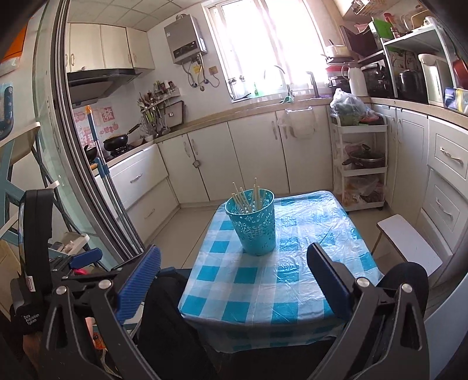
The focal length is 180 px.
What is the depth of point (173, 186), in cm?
173.6
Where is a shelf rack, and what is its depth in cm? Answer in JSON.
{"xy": [338, 129], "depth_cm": 88.3}
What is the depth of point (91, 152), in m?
1.062
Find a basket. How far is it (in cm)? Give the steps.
Pixel: (254, 229)
Edge pixels: (235, 230), (274, 218)
Span in the image = sqrt((274 - 235)**2 + (230 - 218)**2) = 41 px
Physical span ~ 10.8 cm
Distance from the camera = focal length * physical span / span in the image = 180 * 10.8 / 41 = 47.4 cm
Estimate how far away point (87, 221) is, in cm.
46.9
